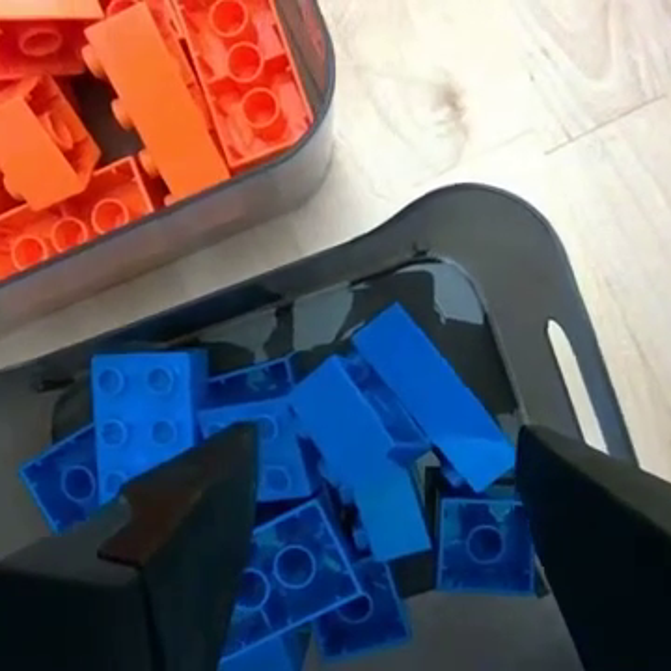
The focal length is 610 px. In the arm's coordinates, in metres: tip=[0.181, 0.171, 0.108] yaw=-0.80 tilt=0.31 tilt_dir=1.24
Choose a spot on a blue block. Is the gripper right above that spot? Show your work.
Blue block: at (392, 342)
Going straight down, the gripper lands at: (411, 376)
Offset right in the picture ≈ -0.006 m
Offset up in the picture ≈ 0.011 m
Picture right, in the arm's axes = (cos(yaw), sin(yaw)) = (cos(-0.80), sin(-0.80)) = (0.697, -0.717)
Picture up, in the arm's axes = (-sin(yaw), cos(yaw)) = (0.717, 0.697)
Move = offset right × picture right + offset up × picture up = -0.006 × (0.697, -0.717) + 0.011 × (0.717, 0.697) = (0.004, 0.012) m
New position = tip + move = (0.181, 0.171) + (0.004, 0.012) = (0.185, 0.183) m
Distance to move = √(0.004² + 0.012²) = 0.013 m
Lined up (within 0.02 m)? 0.013 < 0.02, so yes
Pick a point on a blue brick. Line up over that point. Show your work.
Blue brick: at (146, 384)
Going straight down, the gripper lands at: (411, 376)
Offset right in the picture ≈ -0.081 m
Offset up in the picture ≈ -0.002 m
Picture right, in the arm's axes = (cos(yaw), sin(yaw)) = (cos(-0.80), sin(-0.80)) = (0.697, -0.717)
Picture up, in the arm's axes = (-sin(yaw), cos(yaw)) = (0.717, 0.697)
Move = offset right × picture right + offset up × picture up = -0.081 × (0.697, -0.717) + (-0.002) × (0.717, 0.697) = (-0.058, 0.057) m
New position = tip + move = (0.181, 0.171) + (-0.058, 0.057) = (0.123, 0.228) m
Distance to move = √((-0.058)² + 0.057²) = 0.081 m
Lined up already (within 0.02 m)? 0.081 ≥ 0.02, so no
